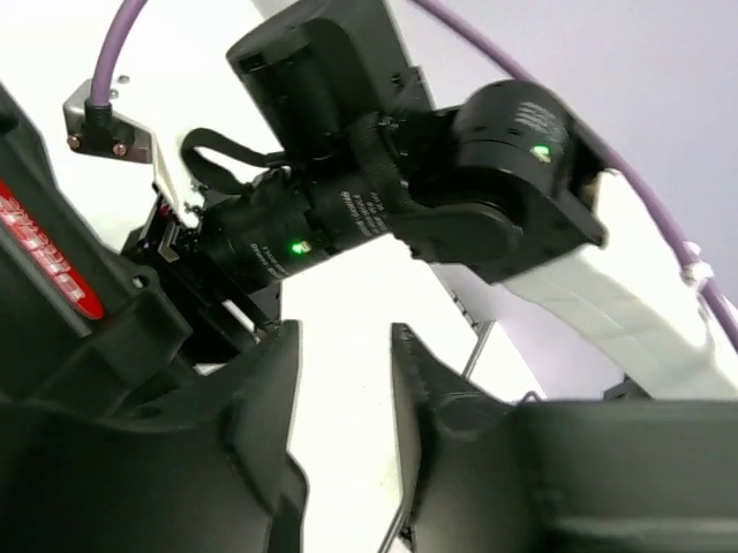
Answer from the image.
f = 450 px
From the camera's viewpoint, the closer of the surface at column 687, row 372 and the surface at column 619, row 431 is the surface at column 619, row 431.
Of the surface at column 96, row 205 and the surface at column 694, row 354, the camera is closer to the surface at column 694, row 354.
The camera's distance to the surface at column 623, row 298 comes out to 20.6 cm.
